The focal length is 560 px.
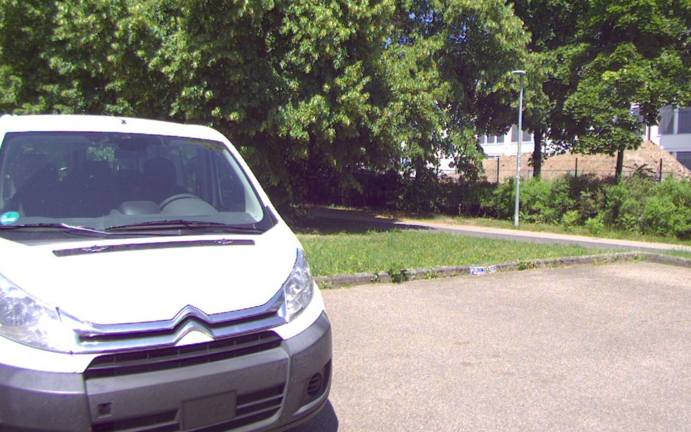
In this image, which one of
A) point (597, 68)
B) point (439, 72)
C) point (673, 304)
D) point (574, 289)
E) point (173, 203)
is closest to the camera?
point (173, 203)

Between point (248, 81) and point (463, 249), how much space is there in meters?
5.84

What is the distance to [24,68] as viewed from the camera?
19.3m

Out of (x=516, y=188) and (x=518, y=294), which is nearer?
(x=518, y=294)

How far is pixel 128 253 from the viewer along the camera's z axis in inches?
125

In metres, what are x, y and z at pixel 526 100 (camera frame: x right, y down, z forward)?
(6.01, -3.70, 18.31)

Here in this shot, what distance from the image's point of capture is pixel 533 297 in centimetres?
741

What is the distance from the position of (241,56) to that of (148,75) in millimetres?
3319

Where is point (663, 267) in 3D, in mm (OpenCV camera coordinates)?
(5593, 871, 9769)

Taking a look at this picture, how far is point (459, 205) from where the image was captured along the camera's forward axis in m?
20.9

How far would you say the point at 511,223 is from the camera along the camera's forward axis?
16.8 meters

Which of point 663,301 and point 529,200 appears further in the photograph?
point 529,200

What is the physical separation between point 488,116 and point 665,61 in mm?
7012

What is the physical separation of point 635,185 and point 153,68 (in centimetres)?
1330

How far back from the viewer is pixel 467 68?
2232 cm

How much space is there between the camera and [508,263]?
9183 mm

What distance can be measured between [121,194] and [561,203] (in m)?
15.1

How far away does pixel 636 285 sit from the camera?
26.8ft

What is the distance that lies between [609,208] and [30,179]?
649 inches

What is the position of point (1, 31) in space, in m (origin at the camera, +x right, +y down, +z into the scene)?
(-10.44, -5.41, 17.13)

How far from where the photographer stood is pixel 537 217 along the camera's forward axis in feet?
59.2

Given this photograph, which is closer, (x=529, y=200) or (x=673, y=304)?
(x=673, y=304)

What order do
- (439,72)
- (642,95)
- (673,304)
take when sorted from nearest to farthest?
(673,304)
(642,95)
(439,72)
